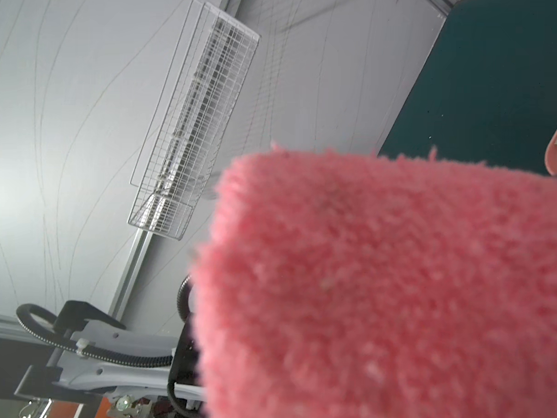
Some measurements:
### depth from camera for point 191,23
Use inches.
25.7 in

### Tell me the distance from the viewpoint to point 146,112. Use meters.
0.705 m

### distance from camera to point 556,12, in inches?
14.3 in

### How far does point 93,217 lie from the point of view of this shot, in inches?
30.6 in

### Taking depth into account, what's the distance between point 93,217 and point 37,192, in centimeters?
10.0 cm

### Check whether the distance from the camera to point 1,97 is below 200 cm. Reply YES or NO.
YES

